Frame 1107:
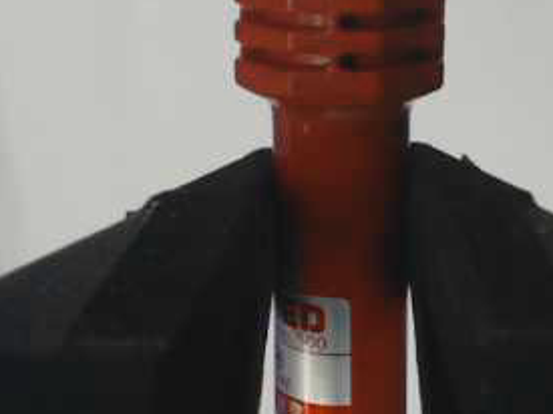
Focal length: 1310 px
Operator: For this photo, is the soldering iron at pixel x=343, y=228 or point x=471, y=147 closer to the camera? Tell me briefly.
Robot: The soldering iron at pixel x=343, y=228 is nearer.
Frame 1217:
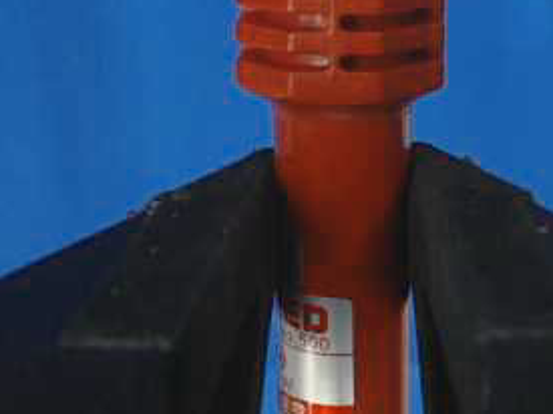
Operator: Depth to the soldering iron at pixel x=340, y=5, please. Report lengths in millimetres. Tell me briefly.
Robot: It's 142 mm away.
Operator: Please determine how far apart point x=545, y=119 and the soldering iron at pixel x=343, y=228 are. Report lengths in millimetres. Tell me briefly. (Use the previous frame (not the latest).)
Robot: Roughly 197 mm in a straight line.
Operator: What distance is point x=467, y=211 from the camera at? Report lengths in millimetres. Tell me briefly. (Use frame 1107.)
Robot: 119 mm.
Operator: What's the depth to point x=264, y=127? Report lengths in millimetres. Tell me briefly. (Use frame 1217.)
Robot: About 285 mm.
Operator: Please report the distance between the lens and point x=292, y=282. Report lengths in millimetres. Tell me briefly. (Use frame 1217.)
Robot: That's 156 mm.
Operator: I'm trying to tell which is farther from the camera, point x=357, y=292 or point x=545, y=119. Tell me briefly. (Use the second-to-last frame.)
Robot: Point x=545, y=119.
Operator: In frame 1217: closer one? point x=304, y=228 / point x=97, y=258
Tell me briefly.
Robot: That's point x=97, y=258.
